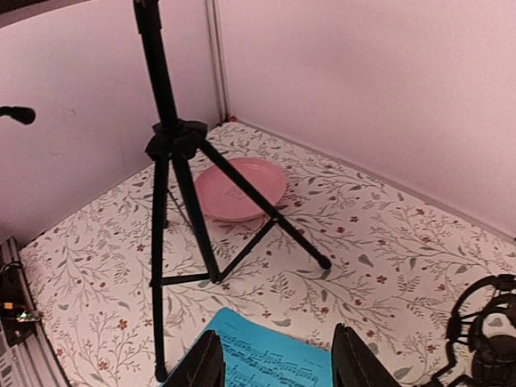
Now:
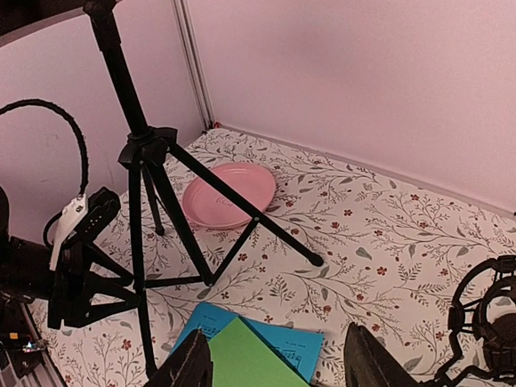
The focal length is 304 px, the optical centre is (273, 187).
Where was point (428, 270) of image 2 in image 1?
[426, 284]
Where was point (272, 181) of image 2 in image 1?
[283, 180]
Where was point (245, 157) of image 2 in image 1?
[258, 154]
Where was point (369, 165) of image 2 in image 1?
[379, 176]
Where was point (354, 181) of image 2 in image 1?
[363, 190]
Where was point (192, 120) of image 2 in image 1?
[209, 112]
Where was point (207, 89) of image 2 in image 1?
[227, 82]
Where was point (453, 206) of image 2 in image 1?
[456, 225]
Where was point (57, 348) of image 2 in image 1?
[51, 321]
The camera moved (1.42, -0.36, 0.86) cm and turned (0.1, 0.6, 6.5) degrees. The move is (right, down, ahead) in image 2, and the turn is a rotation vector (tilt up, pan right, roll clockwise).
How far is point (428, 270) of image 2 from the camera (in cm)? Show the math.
Same point in image 1: (426, 284)
Lens distortion: too large to triangulate
Depth by eye ≈ 43.6 cm
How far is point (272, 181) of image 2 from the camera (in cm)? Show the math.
Same point in image 1: (283, 180)
Lens distortion: small
Corrected for the turn = (283, 180) rotated by (-0.1, -0.6, -6.5) degrees = (279, 180)
Disparity in x = 279 − 272 = 7 px, too small to triangulate
Depth by eye ≈ 61.9 cm
